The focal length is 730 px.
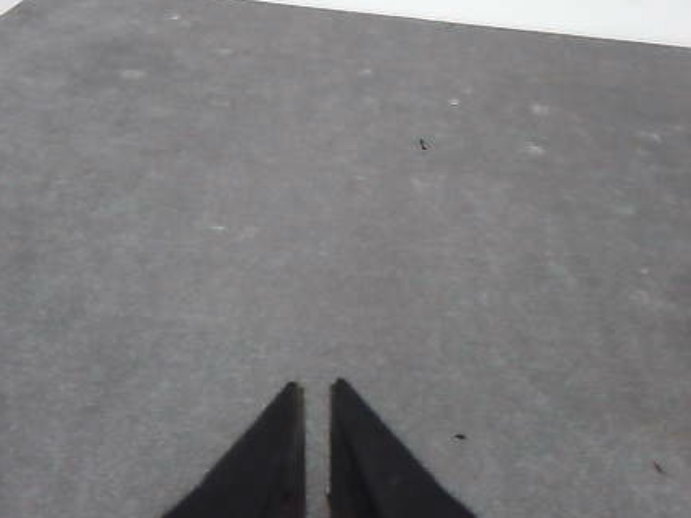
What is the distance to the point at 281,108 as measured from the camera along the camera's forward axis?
515 millimetres

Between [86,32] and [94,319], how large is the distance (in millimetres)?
375

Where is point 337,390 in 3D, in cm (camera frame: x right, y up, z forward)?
(-0.1, -2.2, 12.2)

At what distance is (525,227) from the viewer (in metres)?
0.415

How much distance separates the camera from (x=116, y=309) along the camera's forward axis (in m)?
0.322

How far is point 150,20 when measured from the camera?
0.643m

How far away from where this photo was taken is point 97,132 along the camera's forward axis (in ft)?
1.499

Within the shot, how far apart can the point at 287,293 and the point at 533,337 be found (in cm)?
11.4

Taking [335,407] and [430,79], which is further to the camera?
[430,79]

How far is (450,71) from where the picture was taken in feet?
2.002

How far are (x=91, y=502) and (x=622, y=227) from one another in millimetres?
319

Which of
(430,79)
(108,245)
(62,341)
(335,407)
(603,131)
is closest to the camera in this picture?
(335,407)

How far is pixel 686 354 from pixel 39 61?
476mm

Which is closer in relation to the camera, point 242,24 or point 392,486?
point 392,486

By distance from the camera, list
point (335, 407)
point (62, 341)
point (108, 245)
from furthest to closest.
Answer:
point (108, 245) → point (62, 341) → point (335, 407)

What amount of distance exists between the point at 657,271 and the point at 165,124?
311mm

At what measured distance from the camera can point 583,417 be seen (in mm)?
299

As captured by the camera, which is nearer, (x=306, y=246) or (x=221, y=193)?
(x=306, y=246)

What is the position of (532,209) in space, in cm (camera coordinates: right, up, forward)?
(11.0, 2.9, 43.3)

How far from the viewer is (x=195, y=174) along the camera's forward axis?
0.427 metres

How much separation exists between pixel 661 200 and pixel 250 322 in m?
0.280

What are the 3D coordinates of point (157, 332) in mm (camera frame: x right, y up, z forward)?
(-81, -31, 313)

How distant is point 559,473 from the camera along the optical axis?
27.4 centimetres
